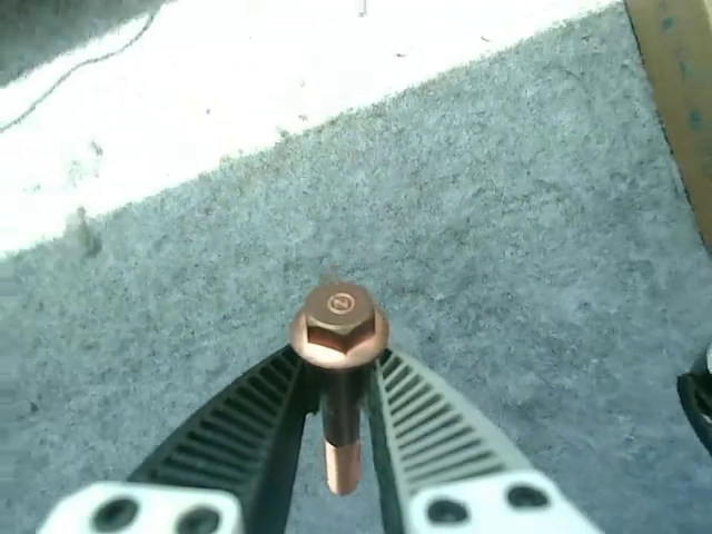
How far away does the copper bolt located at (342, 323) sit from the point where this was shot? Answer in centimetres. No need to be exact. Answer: ~10 cm
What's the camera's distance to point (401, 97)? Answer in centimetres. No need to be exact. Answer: ~26 cm
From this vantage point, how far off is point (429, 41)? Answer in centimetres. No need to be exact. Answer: ~26 cm
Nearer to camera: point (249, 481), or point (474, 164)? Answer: point (249, 481)
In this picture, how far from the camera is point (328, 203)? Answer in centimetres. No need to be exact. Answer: ~27 cm
